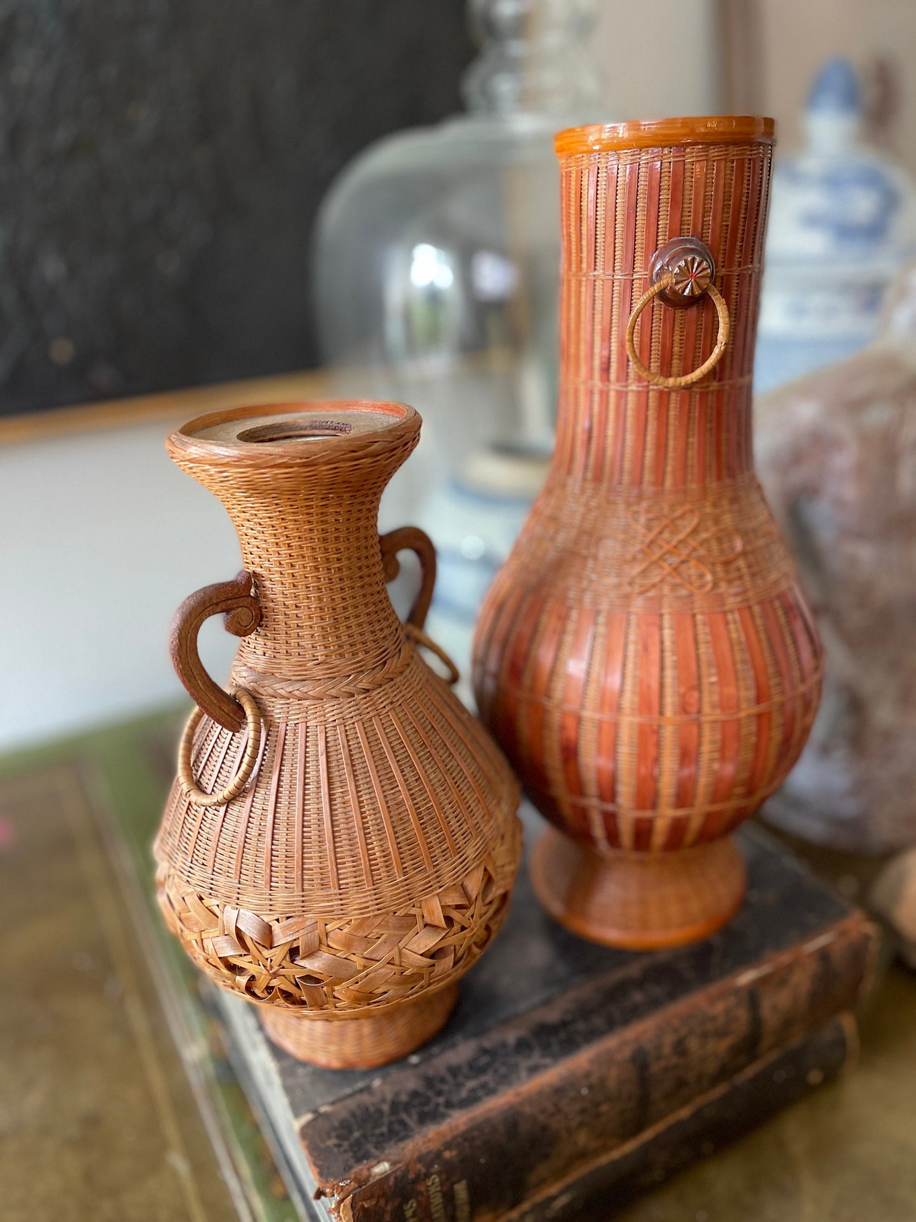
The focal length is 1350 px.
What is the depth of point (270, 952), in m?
0.389
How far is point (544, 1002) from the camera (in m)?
0.456
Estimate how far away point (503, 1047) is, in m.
0.440
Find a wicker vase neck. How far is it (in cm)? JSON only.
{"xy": [667, 337], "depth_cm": 40.7}
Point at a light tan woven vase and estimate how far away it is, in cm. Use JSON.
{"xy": [651, 550], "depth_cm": 42.9}
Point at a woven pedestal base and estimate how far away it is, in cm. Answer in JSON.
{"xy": [639, 891], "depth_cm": 47.8}
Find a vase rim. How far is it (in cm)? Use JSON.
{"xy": [288, 430], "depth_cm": 40.2}
